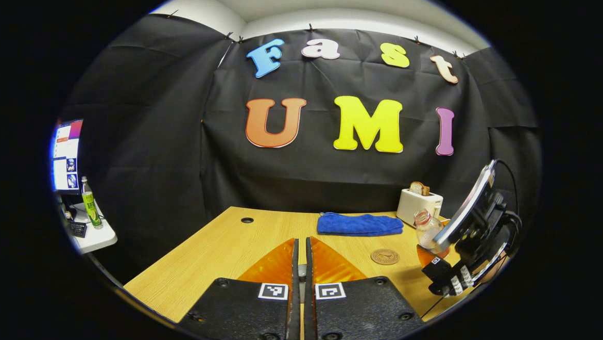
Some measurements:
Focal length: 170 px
(1) Along the viewing direction, how far away is the wooden table at [223, 245] (centimeters)?
Solution: 39.2 centimetres from the camera.
(2) Along the viewing direction, how far away is the white toaster at [417, 203] (centimeters)?
Solution: 52.7 centimetres from the camera.
(3) Along the viewing direction, how far away is the coaster at [384, 256] (centimeters)?
Solution: 36.4 centimetres from the camera.
(4) Along the viewing direction, how far away is the spot at [301, 191] (centimeters)?
Solution: 72.3 centimetres from the camera.
